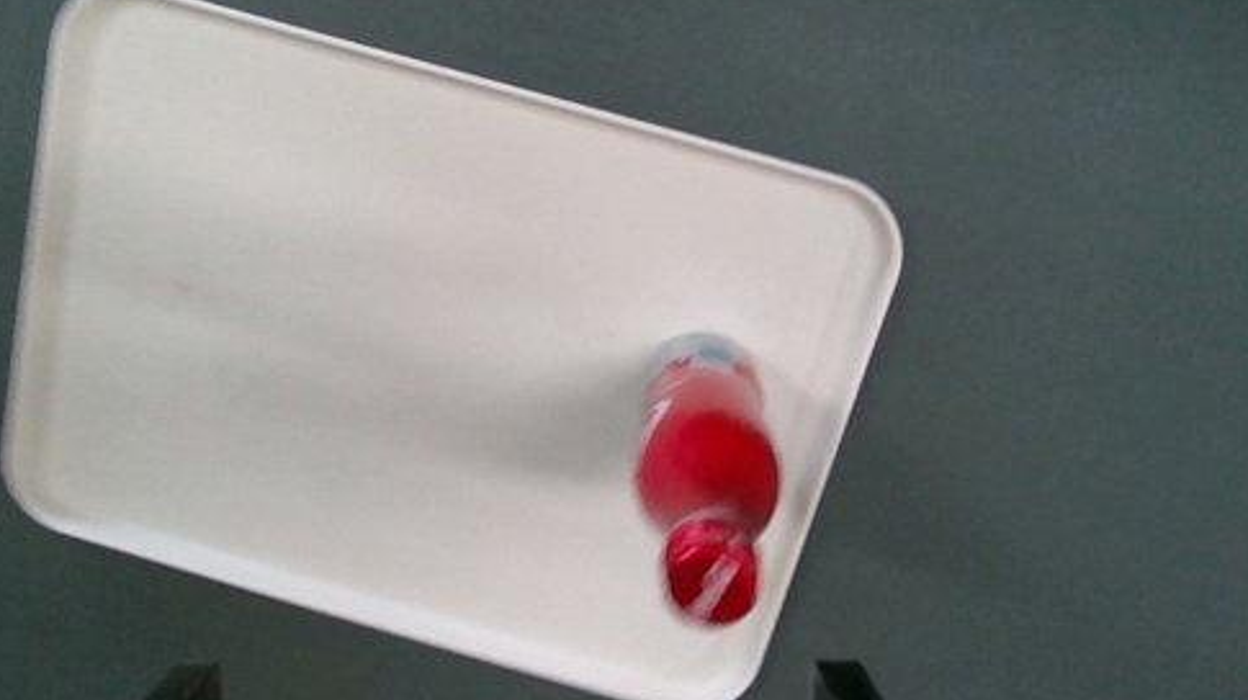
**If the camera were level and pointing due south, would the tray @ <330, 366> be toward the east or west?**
east

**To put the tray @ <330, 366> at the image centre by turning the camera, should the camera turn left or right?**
left

